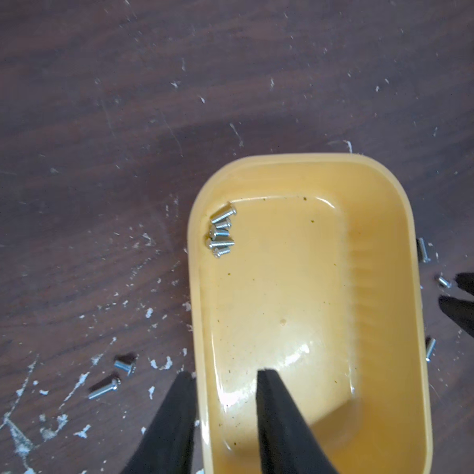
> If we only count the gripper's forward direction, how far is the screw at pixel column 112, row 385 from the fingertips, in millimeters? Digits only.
72
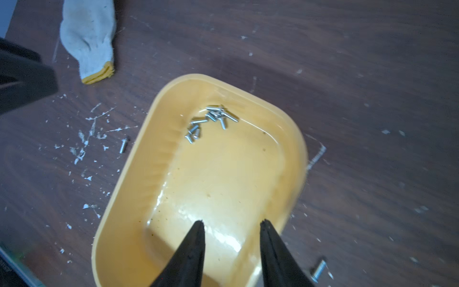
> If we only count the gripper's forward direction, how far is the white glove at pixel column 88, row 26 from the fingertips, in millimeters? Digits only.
263
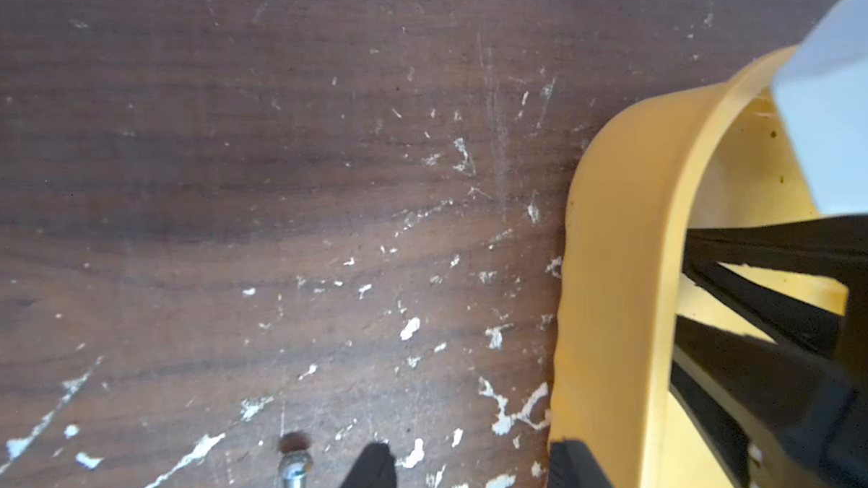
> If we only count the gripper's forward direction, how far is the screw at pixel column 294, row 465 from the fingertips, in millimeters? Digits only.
34
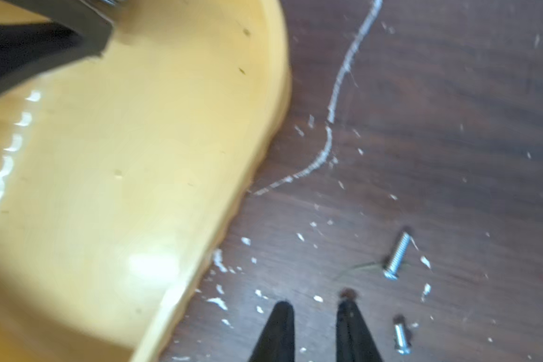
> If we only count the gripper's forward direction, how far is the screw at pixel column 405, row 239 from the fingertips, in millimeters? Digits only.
64
